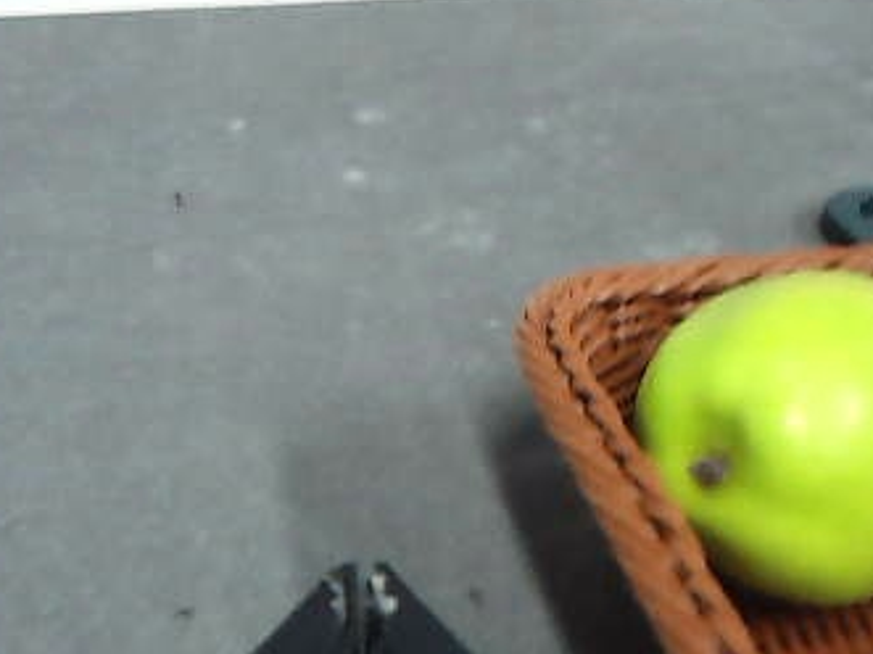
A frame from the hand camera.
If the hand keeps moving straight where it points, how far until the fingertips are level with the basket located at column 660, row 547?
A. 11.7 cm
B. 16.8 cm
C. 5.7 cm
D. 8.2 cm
D
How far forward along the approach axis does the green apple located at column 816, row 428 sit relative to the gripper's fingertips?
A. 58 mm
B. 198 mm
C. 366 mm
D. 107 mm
D
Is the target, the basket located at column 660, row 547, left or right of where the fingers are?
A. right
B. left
A
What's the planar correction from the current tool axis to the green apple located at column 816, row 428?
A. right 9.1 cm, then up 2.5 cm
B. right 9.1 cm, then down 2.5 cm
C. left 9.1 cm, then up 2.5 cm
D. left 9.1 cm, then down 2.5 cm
B
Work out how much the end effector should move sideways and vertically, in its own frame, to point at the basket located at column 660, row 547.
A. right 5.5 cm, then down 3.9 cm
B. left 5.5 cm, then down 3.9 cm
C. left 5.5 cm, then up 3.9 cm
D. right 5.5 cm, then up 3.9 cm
A
